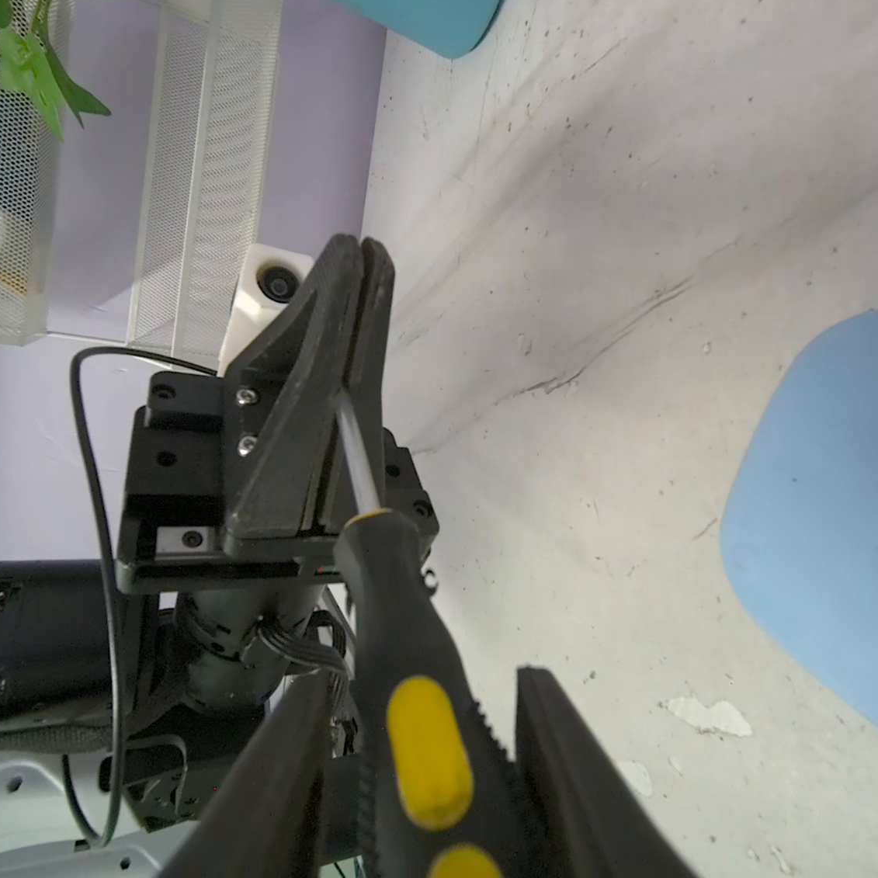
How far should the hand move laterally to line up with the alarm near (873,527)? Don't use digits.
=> right eleven centimetres
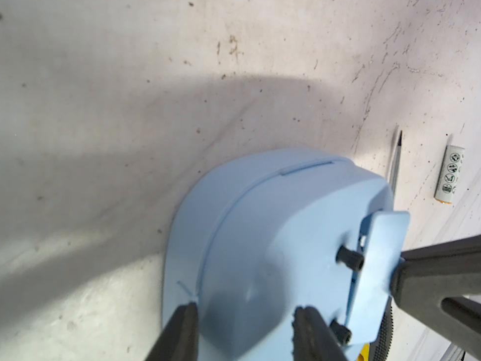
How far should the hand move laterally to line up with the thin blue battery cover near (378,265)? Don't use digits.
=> right five centimetres
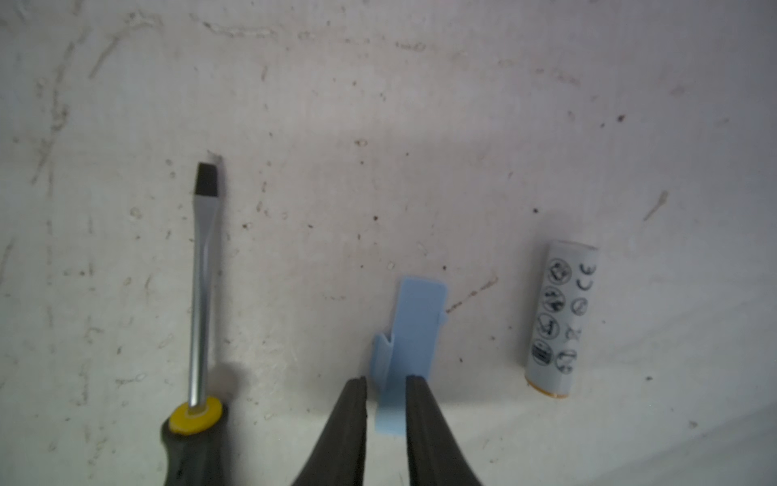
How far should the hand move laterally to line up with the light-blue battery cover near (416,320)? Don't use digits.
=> right one centimetre
